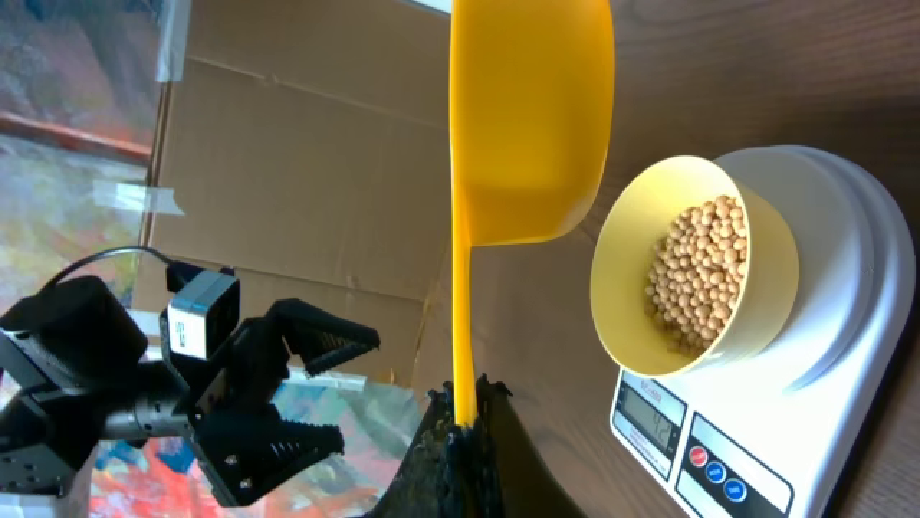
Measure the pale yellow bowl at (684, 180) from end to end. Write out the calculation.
Actual size ≈ 11.5 cm
Edge pixels: (592, 284), (792, 239)
Size in pixels = sqrt((792 - 592)^2 + (284 - 239)^2) = 205 px
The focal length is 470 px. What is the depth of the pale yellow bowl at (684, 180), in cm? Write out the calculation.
Distance = focal length * actual size / size in pixels = 470 * 11.5 / 205 = 26.4 cm
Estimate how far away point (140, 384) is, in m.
0.322
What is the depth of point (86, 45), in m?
0.831
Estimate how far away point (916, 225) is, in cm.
21.1
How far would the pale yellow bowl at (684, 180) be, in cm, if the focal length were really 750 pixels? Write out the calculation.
Distance = focal length * actual size / size in pixels = 750 * 11.5 / 205 = 42.1 cm
